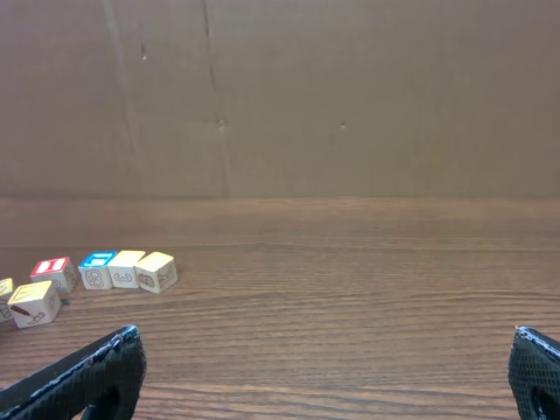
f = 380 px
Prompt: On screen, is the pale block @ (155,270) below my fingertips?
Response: no

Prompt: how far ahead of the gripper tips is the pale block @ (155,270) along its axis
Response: 26.0 centimeters

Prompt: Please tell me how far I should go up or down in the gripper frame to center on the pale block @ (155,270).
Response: down: 15.2 centimeters

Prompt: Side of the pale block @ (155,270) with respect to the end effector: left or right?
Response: left

